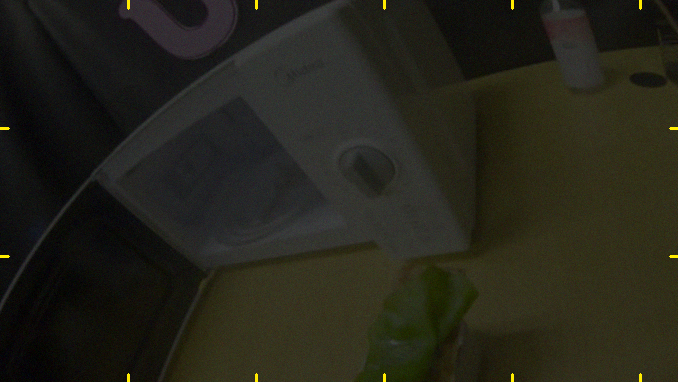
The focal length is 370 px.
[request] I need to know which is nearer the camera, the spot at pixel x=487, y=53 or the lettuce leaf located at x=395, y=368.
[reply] It's the lettuce leaf located at x=395, y=368.
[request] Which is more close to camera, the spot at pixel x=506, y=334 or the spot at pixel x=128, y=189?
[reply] The spot at pixel x=506, y=334 is nearer the lens.
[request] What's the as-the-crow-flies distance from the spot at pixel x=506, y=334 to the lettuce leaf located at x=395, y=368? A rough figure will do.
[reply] My estimate is 15 centimetres.
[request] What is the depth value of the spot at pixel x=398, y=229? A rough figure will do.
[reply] About 31 centimetres from the camera.
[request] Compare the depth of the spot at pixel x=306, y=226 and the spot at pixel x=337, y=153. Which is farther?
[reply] The spot at pixel x=306, y=226 is farther.
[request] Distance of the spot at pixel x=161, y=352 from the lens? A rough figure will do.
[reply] 43 centimetres from the camera.
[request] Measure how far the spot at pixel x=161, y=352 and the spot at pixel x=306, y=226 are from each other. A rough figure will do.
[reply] About 30 centimetres, straight-line.
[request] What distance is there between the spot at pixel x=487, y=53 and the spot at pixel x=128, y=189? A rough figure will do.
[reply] Around 59 centimetres, point to point.
